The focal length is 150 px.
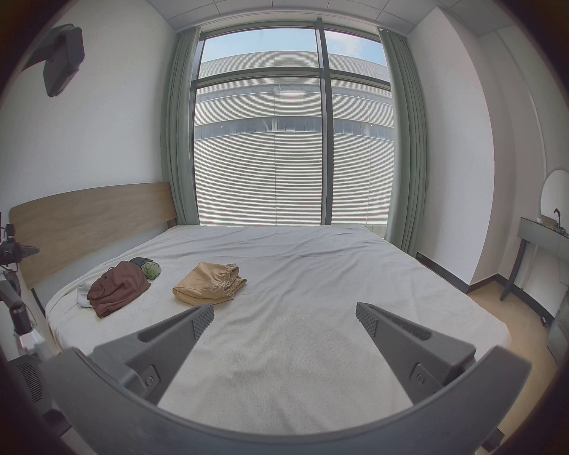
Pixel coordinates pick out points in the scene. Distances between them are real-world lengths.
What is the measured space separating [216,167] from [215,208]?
0.43 m

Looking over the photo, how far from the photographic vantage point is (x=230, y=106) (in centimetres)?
130.6

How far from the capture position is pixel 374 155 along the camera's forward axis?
1.34m

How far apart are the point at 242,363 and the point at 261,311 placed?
0.18 meters

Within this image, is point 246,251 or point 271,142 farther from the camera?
point 271,142

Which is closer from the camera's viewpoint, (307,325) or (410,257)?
(307,325)

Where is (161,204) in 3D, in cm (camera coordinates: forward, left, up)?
(124.5, 119.9, 22.1)

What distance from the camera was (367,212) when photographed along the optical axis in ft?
4.89

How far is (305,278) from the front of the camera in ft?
2.10

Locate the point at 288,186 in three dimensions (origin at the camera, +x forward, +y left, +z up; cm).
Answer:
(153.4, -4.5, 41.5)

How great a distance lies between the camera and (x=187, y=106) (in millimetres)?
1142

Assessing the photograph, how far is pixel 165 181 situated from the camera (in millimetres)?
1342

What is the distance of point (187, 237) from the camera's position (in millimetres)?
1129

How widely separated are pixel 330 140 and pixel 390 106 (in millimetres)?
902

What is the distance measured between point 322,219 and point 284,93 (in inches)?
54.46

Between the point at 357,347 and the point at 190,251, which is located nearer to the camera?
the point at 357,347

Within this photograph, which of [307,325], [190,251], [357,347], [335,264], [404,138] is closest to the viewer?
[357,347]

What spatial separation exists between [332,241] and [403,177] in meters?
1.07

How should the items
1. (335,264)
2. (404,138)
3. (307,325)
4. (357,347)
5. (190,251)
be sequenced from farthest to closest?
(404,138)
(190,251)
(335,264)
(307,325)
(357,347)

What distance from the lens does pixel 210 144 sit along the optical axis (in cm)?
140.5

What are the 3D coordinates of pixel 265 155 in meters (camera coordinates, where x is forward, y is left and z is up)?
(1.451, 0.187, 0.721)

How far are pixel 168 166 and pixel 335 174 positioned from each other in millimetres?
1698

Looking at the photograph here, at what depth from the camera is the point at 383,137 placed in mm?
1282
